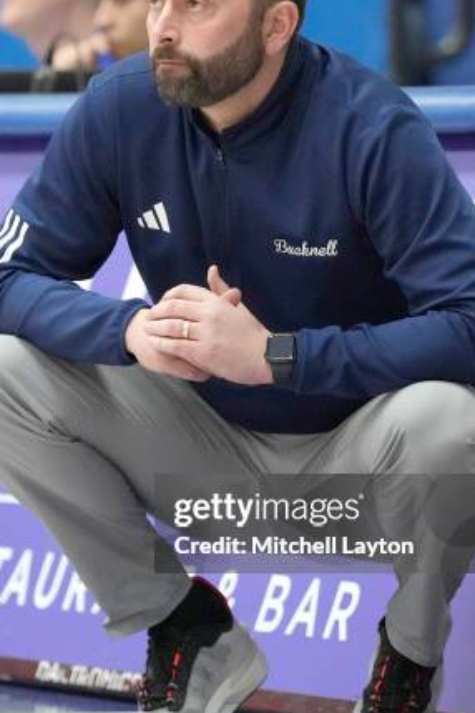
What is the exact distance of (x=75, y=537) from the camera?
7586 millimetres

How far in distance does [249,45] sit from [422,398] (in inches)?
31.1

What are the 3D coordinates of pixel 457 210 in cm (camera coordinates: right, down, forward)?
(37, -25, 718)

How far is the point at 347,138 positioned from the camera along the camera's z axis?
24.2 feet

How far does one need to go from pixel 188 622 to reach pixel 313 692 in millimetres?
585

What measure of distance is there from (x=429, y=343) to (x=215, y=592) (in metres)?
0.98

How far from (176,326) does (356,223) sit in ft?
1.53

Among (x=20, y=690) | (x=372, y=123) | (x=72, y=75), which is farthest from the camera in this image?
(x=72, y=75)

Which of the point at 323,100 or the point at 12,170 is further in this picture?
the point at 12,170

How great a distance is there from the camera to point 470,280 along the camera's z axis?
23.2ft

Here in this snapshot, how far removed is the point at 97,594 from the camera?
7.72 meters

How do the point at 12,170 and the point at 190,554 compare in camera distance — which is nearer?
the point at 190,554

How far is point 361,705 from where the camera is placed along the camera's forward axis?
751 cm

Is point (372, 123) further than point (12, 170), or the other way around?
point (12, 170)

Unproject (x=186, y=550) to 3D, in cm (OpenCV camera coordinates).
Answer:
(-10, 38, 820)

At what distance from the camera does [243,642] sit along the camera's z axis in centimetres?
782

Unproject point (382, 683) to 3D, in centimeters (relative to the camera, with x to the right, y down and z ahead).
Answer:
(25, 57, 743)

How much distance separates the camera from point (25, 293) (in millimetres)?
7593

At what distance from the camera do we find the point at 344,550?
7.77 metres

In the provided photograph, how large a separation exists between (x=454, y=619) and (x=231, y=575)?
0.70 meters

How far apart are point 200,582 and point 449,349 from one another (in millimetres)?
971

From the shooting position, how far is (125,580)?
7664mm

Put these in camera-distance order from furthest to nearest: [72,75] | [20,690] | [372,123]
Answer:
[72,75], [20,690], [372,123]
